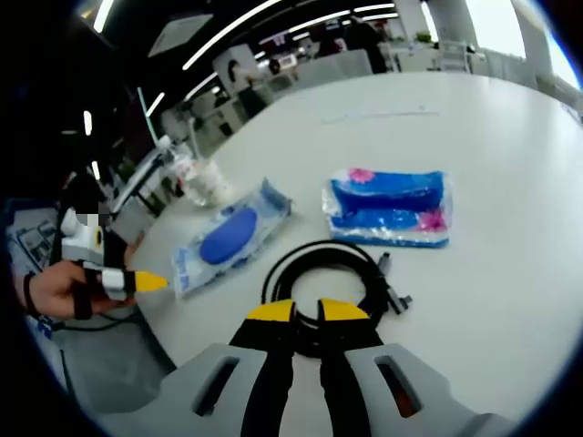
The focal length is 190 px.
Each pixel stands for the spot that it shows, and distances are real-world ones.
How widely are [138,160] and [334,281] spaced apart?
81.1cm

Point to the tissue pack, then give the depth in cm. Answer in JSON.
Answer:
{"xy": [389, 208], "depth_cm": 18.9}

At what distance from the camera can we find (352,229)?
197 millimetres

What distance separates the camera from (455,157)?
204 millimetres

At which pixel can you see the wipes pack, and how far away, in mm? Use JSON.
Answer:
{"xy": [230, 238], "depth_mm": 259}

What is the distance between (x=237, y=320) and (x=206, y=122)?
15.097 feet

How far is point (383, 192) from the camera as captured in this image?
0.619 ft

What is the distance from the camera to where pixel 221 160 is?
1.842 feet

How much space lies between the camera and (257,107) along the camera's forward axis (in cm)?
303.3

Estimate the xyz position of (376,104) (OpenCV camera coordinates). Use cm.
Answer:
(20.5, -29.2, 42.5)

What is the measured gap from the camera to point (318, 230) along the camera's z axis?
22.1 cm

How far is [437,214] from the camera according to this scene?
16.2 centimetres

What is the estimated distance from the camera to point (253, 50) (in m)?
2.841

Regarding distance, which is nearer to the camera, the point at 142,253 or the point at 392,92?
the point at 142,253

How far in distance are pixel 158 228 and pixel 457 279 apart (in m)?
0.622

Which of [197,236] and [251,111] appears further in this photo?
[251,111]

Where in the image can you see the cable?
(327, 273)

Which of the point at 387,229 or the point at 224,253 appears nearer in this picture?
the point at 387,229

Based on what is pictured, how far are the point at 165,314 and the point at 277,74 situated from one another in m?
3.156

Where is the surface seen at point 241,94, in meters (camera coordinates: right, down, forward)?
(-1.003, -2.084, 2.790)
